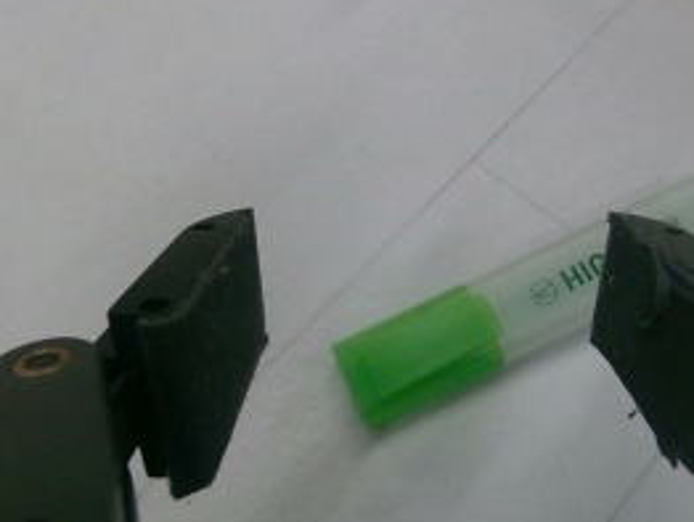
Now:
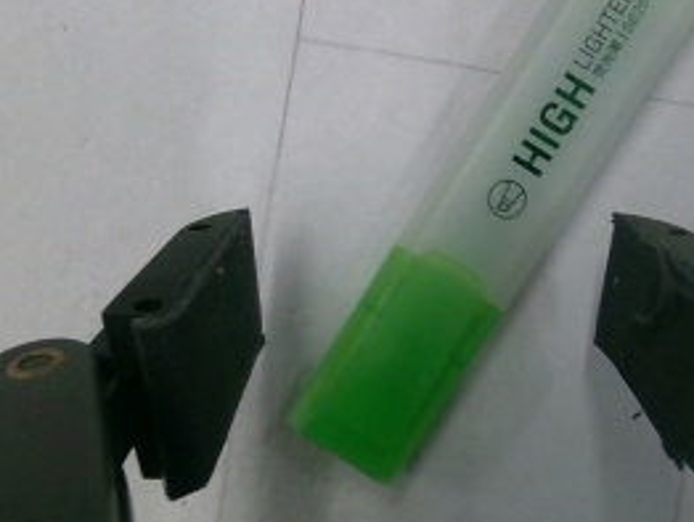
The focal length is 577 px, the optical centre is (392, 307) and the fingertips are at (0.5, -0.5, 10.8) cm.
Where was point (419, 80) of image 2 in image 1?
[529, 216]
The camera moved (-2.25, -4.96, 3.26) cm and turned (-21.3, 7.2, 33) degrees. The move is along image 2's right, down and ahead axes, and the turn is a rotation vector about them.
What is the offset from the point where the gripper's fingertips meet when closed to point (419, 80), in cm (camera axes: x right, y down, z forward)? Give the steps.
In image 1: (529, 216)
Lens distortion: small
With the camera's turn undone = (529, 216) rotated by (21.3, -7.2, -33) degrees = (325, -65)
Parallax in y = -65 - 80 = -145 px
Pixels from centre = -65 - 307 = -372 px
Depth = (focal length * move down - pixels from centre * move ahead) / parallax = (577 * (-4.96) - (-372) * 3.26) / (-145) = (-2861.92 - (-1212.72)) / (-145) = -1649.2 / (-145) = 11.4 cm
Right of the camera = (x - centre x) * depth / focal length = (419 - 392) * 11.4 / 577 = 0.5 cm
Down from the camera = (y - centre y) * depth / focal length = (80 - 307) * 11.4 / 577 = -4.5 cm
From the fingertips = (right, down, depth) - fingertips = (0.5, -4.5, 11.4) - (0.5, -0.5, 10.8) = (0.0, -4.0, 0.6) cm
Would closing now pinch that exact spot? no
